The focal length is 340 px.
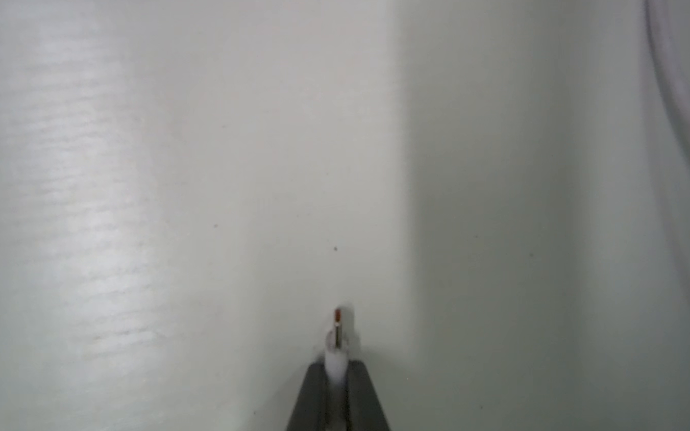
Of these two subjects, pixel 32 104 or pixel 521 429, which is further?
pixel 521 429

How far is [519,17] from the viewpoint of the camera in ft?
0.33

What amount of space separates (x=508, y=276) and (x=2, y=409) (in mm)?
143

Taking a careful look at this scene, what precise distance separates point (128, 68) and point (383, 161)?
68mm

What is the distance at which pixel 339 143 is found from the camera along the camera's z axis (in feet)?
0.31

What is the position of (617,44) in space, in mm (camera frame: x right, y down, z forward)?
(86, -51, 108)

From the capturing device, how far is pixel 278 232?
0.09 metres

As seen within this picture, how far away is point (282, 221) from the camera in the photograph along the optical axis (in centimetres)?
9.4

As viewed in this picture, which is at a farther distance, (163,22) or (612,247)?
(612,247)

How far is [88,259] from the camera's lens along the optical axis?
84 mm

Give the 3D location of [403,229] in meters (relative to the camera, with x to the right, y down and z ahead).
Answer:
(0.017, 0.004, 0.102)

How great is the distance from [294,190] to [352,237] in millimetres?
21

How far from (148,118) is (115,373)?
0.205ft

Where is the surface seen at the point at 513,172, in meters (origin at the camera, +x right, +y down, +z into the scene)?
(0.052, -0.013, 0.107)

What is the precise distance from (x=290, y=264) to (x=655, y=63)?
13.1cm

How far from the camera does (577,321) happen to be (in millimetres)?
122

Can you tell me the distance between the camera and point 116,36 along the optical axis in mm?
77

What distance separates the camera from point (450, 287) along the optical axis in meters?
0.11

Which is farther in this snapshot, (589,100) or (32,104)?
(589,100)

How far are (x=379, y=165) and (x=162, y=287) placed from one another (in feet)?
0.22

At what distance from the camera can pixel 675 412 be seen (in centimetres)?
14.0
